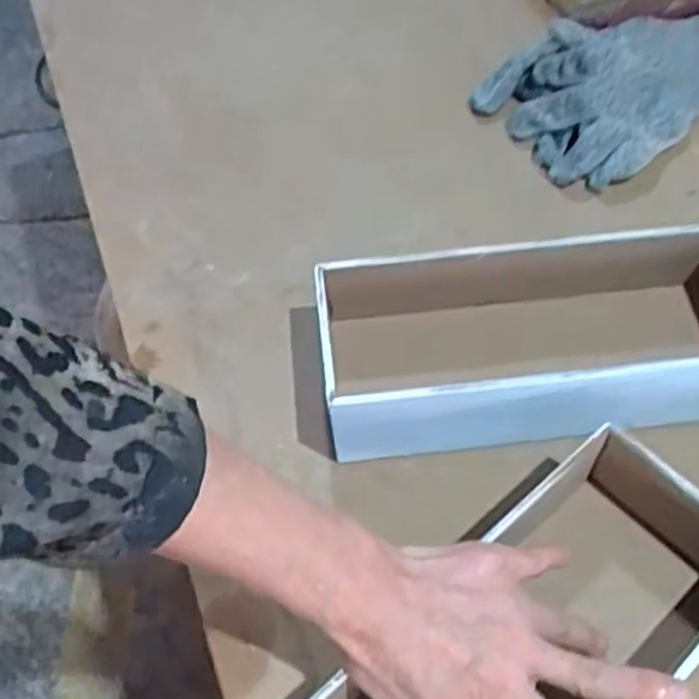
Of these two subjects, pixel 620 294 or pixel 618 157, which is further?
pixel 618 157

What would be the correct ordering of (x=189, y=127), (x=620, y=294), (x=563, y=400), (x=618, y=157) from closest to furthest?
(x=563, y=400) < (x=620, y=294) < (x=618, y=157) < (x=189, y=127)

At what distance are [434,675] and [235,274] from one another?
0.33 meters

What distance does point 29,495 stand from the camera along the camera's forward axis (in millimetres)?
242

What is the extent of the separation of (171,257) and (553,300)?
27.5cm

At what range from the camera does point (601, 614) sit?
0.41 m

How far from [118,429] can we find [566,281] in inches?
13.43

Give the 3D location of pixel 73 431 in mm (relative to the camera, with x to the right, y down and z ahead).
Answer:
(-87, 26, 252)

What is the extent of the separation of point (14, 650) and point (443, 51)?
99.0 centimetres

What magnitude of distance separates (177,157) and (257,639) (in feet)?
1.39

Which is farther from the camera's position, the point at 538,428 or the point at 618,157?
the point at 618,157

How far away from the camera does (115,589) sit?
3.815 feet

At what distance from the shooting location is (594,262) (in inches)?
19.81

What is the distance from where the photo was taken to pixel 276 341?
0.53m

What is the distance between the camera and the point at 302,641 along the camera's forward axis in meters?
0.42

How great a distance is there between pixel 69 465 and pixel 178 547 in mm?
55

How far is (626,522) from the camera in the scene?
433 millimetres

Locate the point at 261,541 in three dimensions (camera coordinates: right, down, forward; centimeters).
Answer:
(-3.3, 7.2, 29.5)

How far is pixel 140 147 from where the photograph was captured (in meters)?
0.68

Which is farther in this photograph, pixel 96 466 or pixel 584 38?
pixel 584 38

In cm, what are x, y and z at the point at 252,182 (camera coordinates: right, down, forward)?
(-8.0, -13.9, 67.1)

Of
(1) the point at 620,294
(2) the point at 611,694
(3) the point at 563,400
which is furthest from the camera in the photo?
(1) the point at 620,294

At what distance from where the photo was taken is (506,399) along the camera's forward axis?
433mm
